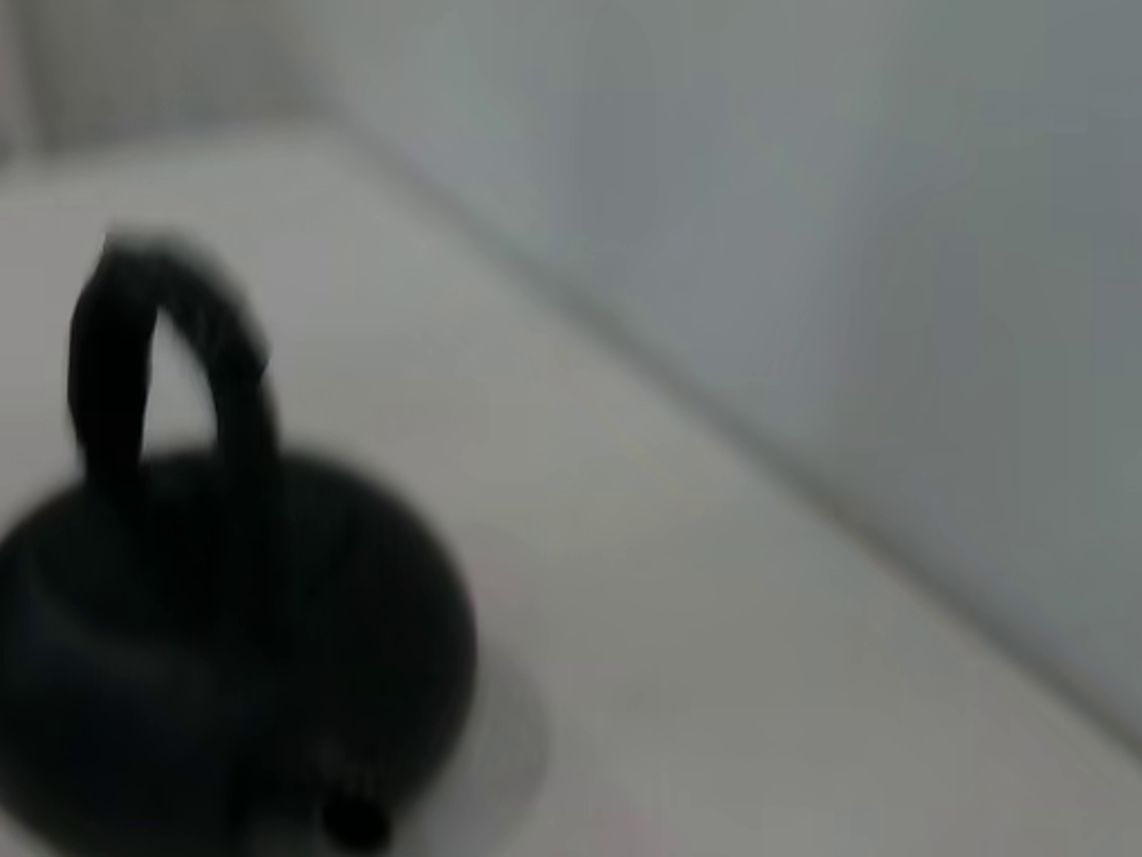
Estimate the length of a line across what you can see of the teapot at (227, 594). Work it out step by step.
Physical size ≈ 12.0 cm
Endpoints: (26, 517), (472, 688)
Size in pixels = √((472 - 26)² + (688 - 517)²) = 478 px
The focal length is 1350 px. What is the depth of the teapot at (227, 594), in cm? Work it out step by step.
Distance = focal length · physical size / size in pixels = 1350 · 12.0 / 478 = 33.9 cm
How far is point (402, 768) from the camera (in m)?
0.337
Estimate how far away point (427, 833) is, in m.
0.372
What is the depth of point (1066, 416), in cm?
40.6
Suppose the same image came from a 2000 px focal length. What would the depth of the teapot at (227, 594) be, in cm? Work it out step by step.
Distance = focal length · physical size / size in pixels = 2000 · 12.0 / 478 = 50.2 cm
